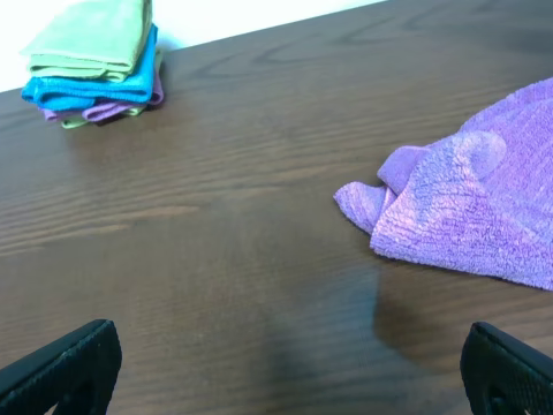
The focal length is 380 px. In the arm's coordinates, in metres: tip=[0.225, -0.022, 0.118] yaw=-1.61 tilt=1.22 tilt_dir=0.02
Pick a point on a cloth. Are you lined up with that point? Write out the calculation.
Cloth: at (89, 45)
Where the gripper would land if lowered vertically: below the image
Error right in the image ≈ -0.214 m
Error up in the image ≈ 0.343 m
Image right, in the arm's axes = (cos(yaw), sin(yaw)) = (cos(-1.61), sin(-1.61)) = (-0.039, -0.999)
Image up, in the arm's axes = (-sin(yaw), cos(yaw)) = (0.999, -0.039)
Move = error right × image right + error up × image up = -0.214 × (-0.039, -0.999) + 0.343 × (0.999, -0.039) = (0.351, 0.200) m
Target = tip + move = (0.225, -0.022) + (0.351, 0.200) = (0.576, 0.178) m
Length of the move = √(0.351² + 0.200²) = 0.404 m
Lined up (within 0.02 m)? 0.404 ≥ 0.02, so no
